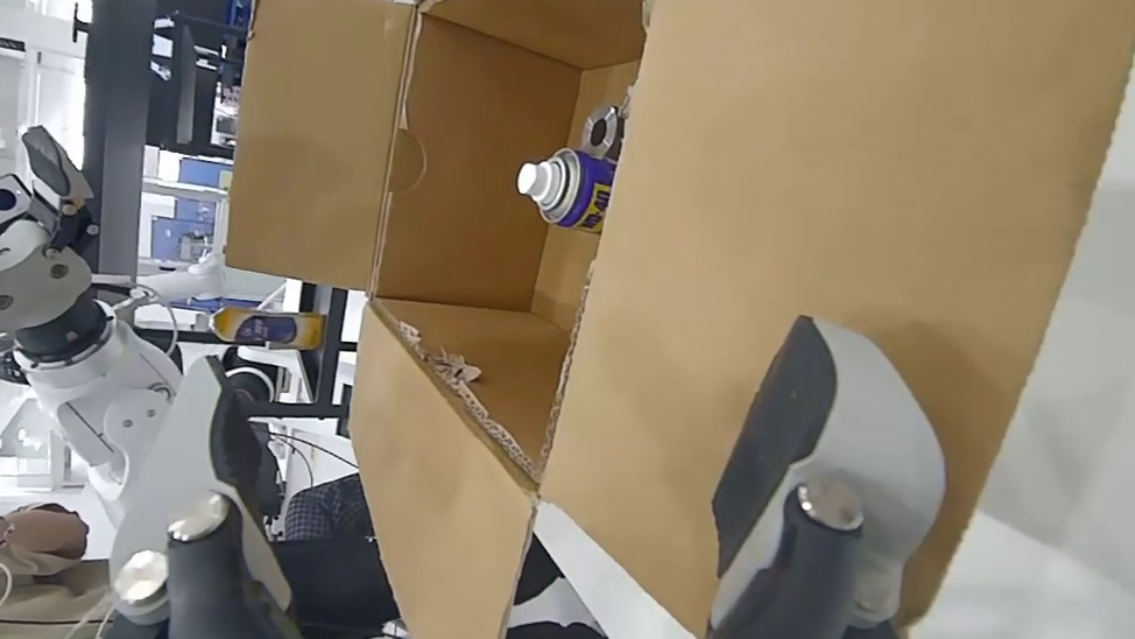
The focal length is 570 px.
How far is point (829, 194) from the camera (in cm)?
12.5
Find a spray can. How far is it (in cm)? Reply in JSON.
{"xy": [570, 187], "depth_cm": 31.2}
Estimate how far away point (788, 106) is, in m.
0.134
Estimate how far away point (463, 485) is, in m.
0.264
